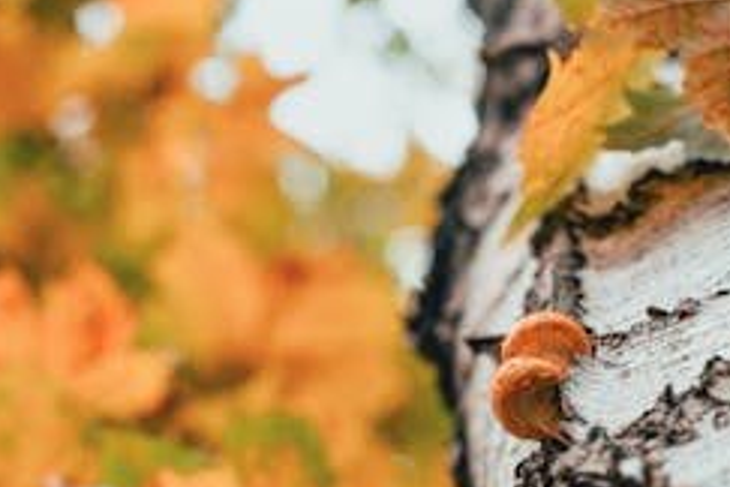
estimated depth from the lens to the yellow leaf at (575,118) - 19.2 inches
